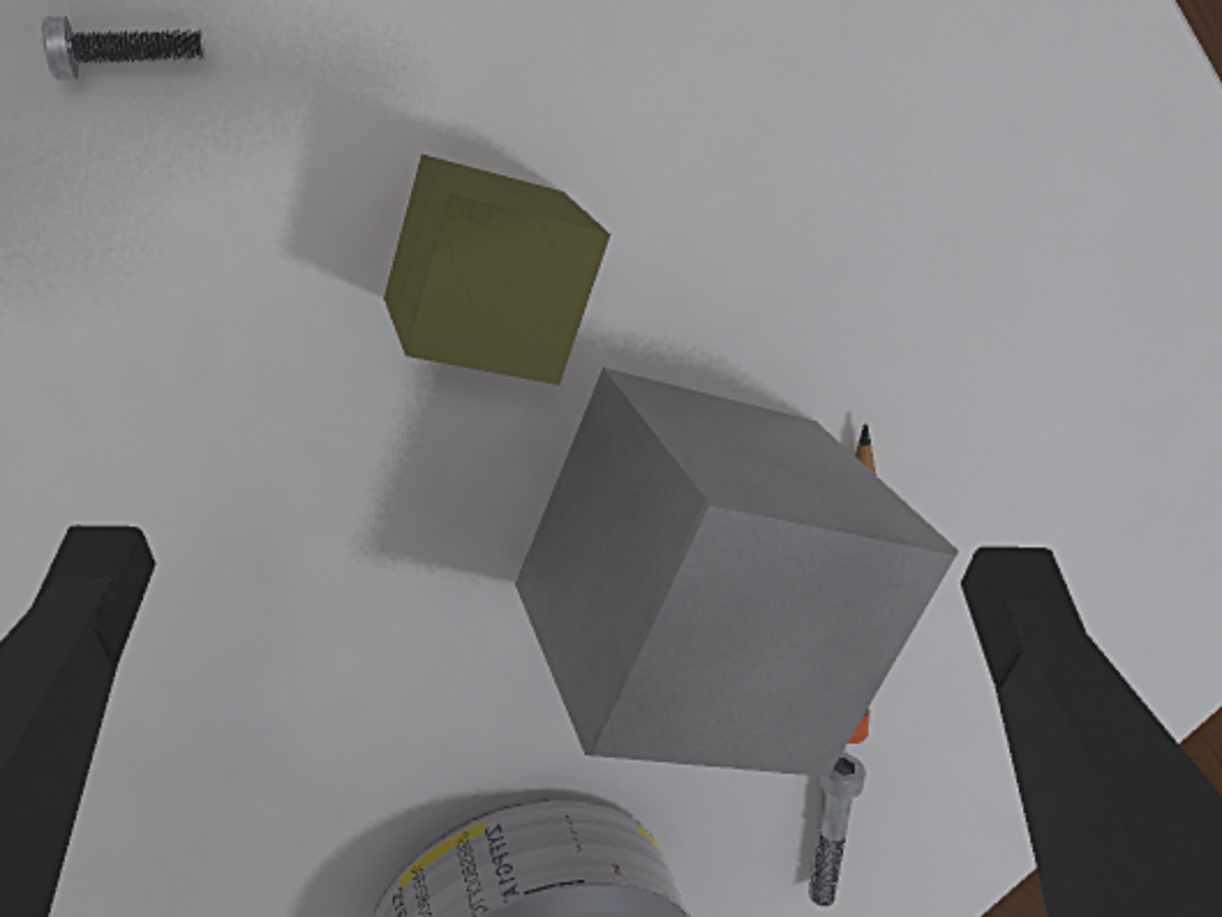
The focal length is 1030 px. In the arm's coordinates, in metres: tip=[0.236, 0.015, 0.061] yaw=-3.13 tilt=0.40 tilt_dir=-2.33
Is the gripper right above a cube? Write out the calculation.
Cube: pixel (493, 271)
Going straight down, the gripper lands at: (463, 366)
Error right in the image ~ 0.005 m
Error up in the image ~ 0.017 m
Image right, in the arm's axes = (cos(yaw), sin(yaw)) = (cos(-3.13), sin(-3.13)) = (-1.000, -0.012)
Image up, in the arm's axes = (-sin(yaw), cos(yaw)) = (0.012, -1.000)
Move = error right * image right + error up * image up = 0.005 * (-1.000, -0.012) + 0.017 * (0.012, -1.000) = (-0.005, -0.017) m
Target = tip + move = (0.236, 0.015) + (-0.005, -0.017) = (0.231, -0.002) m
Length of the move = sqrt((-0.005)**2 + (-0.017)**2) = 0.018 m
Lined up (within 0.02 m)? 0.018 < 0.02, so yes
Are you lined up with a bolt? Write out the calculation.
Bolt: pixel (112, 47)
Going straight down, the gripper lands at: (463, 366)
Error right in the image ~ -0.051 m
Error up in the image ~ 0.051 m
Image right, in the arm's axes = (cos(yaw), sin(yaw)) = (cos(-3.13), sin(-3.13)) = (-1.000, -0.012)
Image up, in the arm's axes = (-sin(yaw), cos(yaw)) = (0.012, -1.000)
Move = error right * image right + error up * image up = -0.051 * (-1.000, -0.012) + 0.051 * (0.012, -1.000) = (0.052, -0.050) m
Target = tip + move = (0.236, 0.015) + (0.052, -0.050) = (0.288, -0.035) m
Length of the move = sqrt(0.052**2 + (-0.050)**2) = 0.072 m
Lined up (within 0.02 m)? 0.072 >= 0.02, so no
